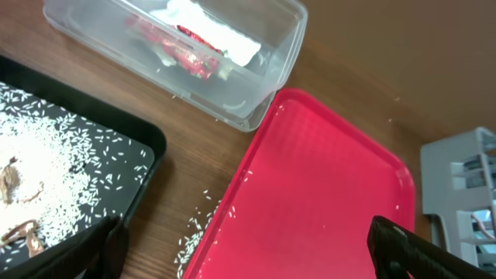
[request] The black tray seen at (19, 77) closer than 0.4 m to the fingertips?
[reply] yes
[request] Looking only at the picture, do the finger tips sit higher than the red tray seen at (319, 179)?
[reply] No.
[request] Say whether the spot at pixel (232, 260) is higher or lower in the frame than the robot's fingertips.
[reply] The spot at pixel (232, 260) is lower in the frame.
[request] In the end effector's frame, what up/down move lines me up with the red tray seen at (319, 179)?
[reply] The gripper should go 0.152 m down.
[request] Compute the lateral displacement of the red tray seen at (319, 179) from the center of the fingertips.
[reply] About 0.110 m to the right.
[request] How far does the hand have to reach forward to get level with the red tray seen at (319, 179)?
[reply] Roughly 0.250 m.
